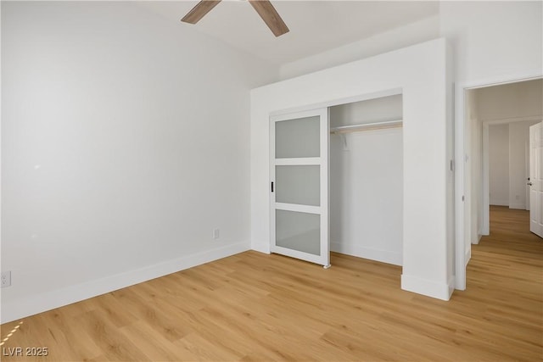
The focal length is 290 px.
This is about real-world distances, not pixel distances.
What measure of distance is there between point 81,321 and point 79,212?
1.00 m

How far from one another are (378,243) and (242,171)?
2.20 meters

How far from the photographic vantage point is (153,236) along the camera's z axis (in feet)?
11.1

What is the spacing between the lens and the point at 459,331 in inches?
86.4

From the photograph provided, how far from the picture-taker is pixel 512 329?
221 cm

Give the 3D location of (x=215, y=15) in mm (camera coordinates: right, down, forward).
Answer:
(-657, -1956, 3408)

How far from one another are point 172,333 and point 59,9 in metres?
3.03

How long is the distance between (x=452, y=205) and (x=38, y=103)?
13.3 ft

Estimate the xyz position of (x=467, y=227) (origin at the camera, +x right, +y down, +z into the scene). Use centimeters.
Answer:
(255, 61, 376)

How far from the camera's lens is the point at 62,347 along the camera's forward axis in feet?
6.73

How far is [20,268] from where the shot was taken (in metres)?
2.47

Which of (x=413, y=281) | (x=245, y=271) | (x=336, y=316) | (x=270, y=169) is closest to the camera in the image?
(x=336, y=316)

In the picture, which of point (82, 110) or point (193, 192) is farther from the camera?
point (193, 192)

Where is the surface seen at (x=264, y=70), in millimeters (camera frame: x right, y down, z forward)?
(-119, -1813, 4738)

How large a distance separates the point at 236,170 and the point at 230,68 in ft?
4.92

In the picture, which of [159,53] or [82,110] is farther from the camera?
[159,53]

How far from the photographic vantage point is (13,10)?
2418mm

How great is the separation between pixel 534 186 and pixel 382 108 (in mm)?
3774

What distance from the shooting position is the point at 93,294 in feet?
9.41

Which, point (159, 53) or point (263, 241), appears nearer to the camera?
point (159, 53)

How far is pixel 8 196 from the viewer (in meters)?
2.41

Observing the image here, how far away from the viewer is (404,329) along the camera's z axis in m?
2.22

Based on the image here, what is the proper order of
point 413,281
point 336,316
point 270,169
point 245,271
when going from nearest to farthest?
point 336,316 → point 413,281 → point 245,271 → point 270,169
